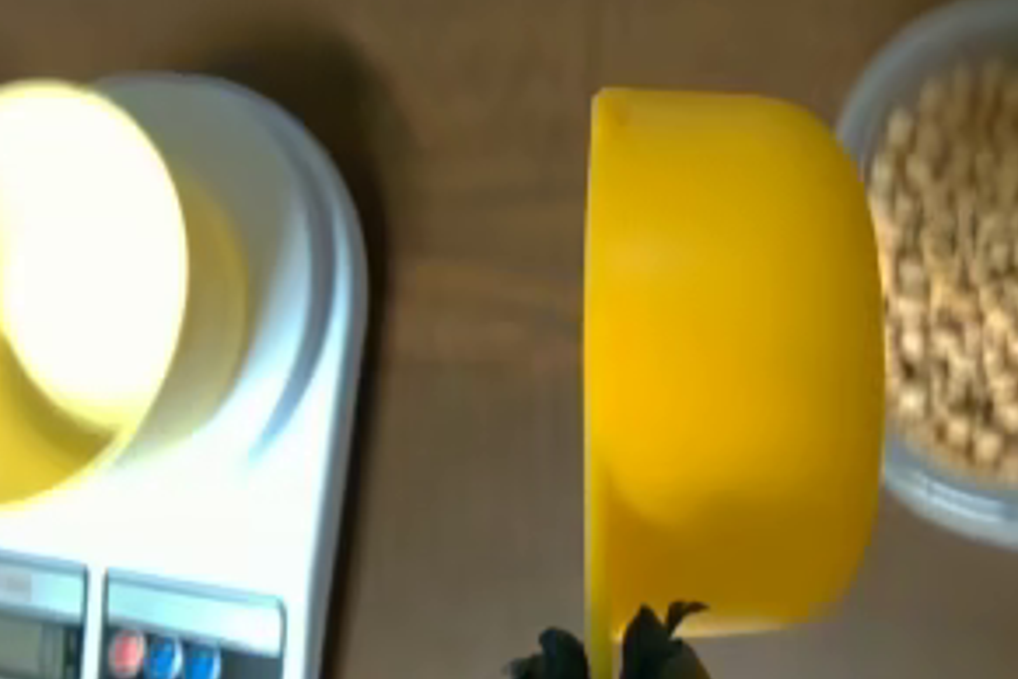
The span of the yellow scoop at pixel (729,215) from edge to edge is 3.0 cm.
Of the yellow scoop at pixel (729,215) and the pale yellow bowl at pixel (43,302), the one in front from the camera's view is the yellow scoop.
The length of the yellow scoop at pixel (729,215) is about 5.6 cm.
